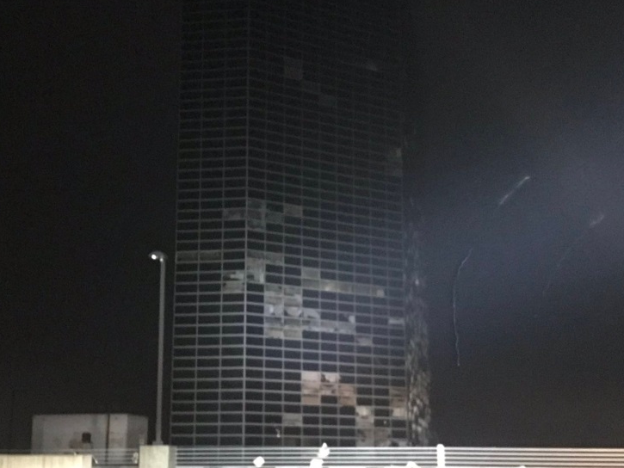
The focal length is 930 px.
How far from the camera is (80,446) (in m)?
37.5

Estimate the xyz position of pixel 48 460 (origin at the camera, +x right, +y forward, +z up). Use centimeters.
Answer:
(-314, 1098, -271)

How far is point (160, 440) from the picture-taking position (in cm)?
2648

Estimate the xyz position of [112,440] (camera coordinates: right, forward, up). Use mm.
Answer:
(-8993, 41487, -9283)

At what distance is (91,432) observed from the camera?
41.7 metres

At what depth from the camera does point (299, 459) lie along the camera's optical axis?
97.5ft

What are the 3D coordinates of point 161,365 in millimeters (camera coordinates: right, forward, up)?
(-4547, 27840, -3962)

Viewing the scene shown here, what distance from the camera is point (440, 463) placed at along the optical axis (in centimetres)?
2428

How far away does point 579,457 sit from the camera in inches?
1101

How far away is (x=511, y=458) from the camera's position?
26800 millimetres

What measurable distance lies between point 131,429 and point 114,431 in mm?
1081

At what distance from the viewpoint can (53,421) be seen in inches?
1689

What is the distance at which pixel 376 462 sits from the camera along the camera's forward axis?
30085 mm

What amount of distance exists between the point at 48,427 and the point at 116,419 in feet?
11.7
